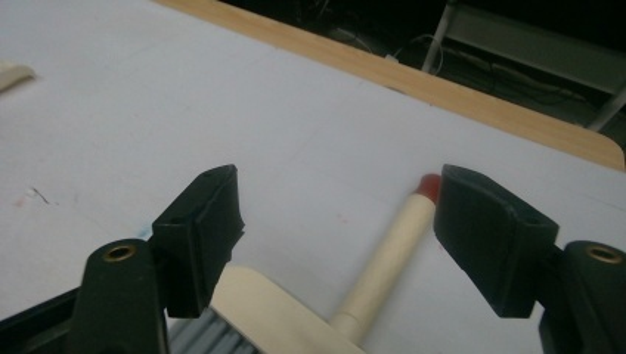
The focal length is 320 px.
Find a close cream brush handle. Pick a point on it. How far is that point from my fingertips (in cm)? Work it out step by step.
Where the fingertips would meet: pixel (337, 195), depth ~ 11.2 cm
Close cream brush handle: pixel (355, 314), depth ~ 18.1 cm
Forward = object depth - fingertip depth = 18.1 - 11.2 = 6.9 cm
Right of the fingertips ~ 1.5 cm
Down from the fingertips ~ 7.2 cm
Total distance = sqrt(forward**2 + right**2 + down**2) = sqrt(6.9**2 + 1.5**2 + 7.2**2) = 10.1 cm
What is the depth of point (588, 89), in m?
1.375
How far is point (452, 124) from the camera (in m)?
0.327
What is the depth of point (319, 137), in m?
0.298
